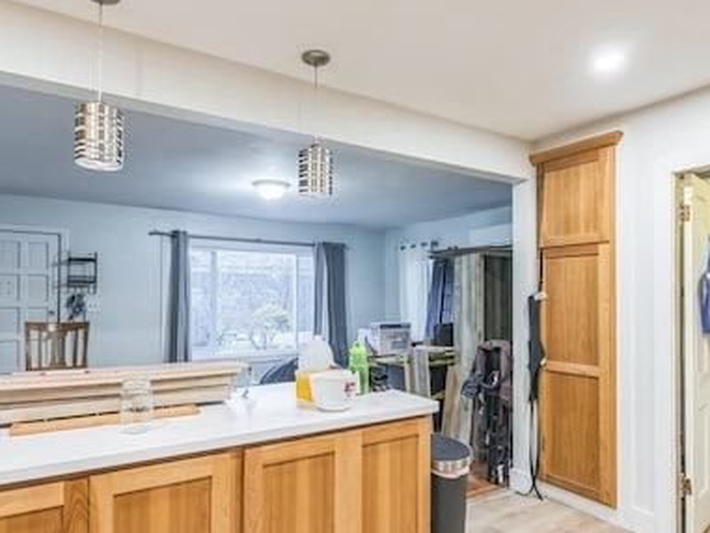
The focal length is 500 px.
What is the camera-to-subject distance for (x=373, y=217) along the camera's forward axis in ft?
21.3

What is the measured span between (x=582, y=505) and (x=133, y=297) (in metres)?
5.03

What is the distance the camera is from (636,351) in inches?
112

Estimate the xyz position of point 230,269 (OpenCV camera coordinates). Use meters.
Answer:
(-1.65, 0.05, 6.61)

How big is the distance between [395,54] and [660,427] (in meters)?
2.40

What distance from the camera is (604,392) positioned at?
2.93 metres

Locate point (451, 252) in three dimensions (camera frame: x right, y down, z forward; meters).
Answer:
(0.96, -0.13, 4.99)

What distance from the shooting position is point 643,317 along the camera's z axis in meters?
2.81

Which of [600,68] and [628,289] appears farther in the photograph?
[628,289]

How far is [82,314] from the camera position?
551 cm

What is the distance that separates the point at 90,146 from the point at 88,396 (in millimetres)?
851

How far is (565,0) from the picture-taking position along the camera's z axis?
1.86 meters

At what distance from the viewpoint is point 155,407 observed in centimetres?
183

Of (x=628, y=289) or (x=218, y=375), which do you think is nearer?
(x=218, y=375)

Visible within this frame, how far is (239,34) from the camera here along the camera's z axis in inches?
82.4

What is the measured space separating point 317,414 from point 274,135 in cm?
143

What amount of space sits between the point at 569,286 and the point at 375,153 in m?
1.51

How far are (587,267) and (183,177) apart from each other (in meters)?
3.35

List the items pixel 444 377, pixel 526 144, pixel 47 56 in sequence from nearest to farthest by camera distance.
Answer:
pixel 47 56, pixel 526 144, pixel 444 377

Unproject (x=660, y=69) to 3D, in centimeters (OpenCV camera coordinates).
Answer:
(144, -92, 240)

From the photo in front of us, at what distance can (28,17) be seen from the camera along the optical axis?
1.91m

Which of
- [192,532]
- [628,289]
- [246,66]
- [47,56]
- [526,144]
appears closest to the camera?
[192,532]

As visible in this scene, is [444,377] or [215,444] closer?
[215,444]
